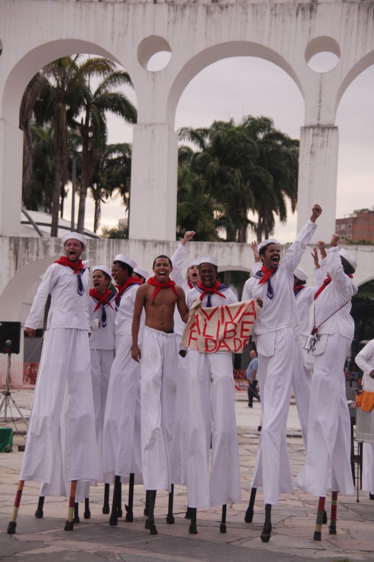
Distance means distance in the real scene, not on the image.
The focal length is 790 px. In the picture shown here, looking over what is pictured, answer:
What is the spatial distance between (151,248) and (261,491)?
35.0ft

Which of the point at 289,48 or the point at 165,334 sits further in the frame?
the point at 289,48

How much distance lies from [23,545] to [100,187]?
38593mm

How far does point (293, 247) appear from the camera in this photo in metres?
6.57

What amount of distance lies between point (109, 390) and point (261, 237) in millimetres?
39161

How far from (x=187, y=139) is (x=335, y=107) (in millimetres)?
22755

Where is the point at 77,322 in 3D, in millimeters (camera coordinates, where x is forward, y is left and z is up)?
(6645, 915, -351)

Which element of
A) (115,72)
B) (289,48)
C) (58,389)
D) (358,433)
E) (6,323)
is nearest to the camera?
(58,389)

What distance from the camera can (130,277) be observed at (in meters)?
7.45

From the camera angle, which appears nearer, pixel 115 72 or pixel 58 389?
pixel 58 389

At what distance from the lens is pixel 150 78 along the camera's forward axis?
1861 centimetres

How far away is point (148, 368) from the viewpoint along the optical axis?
6.51 meters

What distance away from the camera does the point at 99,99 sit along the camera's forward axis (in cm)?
3300

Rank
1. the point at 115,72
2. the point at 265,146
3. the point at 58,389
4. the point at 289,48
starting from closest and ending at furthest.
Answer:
the point at 58,389
the point at 289,48
the point at 115,72
the point at 265,146

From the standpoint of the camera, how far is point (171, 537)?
19.9 feet

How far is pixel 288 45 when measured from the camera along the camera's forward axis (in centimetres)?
1816

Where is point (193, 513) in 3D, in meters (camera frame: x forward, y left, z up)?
(6.24, -0.05, -1.82)

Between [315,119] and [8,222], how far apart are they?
7659 millimetres

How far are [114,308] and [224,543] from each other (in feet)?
8.20

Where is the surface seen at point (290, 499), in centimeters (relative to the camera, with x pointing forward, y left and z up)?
(800, -104, -220)

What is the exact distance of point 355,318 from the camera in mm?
33906

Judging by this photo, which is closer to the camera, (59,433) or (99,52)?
(59,433)

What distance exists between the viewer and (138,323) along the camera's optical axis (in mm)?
6715
